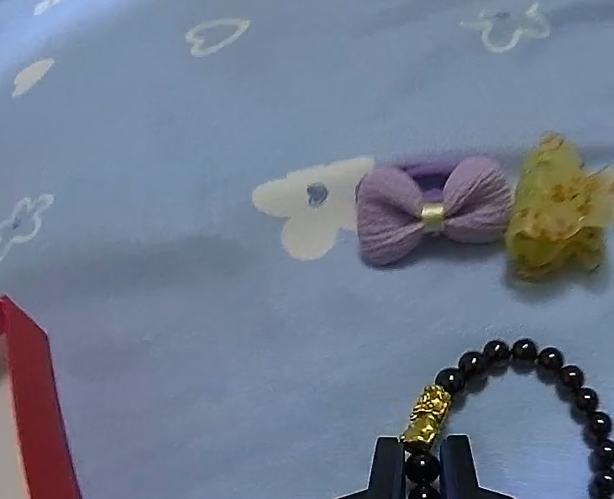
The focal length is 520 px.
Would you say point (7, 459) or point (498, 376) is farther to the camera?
point (7, 459)

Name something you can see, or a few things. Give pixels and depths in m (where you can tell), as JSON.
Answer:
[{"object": "purple bow", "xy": [432, 217], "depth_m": 0.130}, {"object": "red-rimmed box", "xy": [32, 386]}, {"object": "black bead bracelet", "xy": [599, 419]}]

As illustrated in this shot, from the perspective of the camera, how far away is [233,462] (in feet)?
0.363

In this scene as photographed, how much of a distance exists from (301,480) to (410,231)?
0.066 metres

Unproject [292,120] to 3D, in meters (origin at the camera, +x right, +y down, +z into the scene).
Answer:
(-0.006, -0.044, 0.175)

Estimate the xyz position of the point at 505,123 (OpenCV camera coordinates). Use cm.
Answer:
(6.1, -4.1, 15.2)

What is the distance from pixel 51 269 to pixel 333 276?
101mm

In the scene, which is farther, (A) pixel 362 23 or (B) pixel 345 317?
(A) pixel 362 23

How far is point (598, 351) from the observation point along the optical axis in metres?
0.103

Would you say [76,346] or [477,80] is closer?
[76,346]

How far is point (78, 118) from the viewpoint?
0.218 meters

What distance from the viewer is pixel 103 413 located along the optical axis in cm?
12.7

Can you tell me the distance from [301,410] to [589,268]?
79mm

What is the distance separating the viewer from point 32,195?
7.62 inches

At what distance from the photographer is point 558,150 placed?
0.127 m

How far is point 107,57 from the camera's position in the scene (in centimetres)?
24.8

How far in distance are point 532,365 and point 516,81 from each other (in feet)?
0.350

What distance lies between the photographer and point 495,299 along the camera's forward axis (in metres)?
0.118
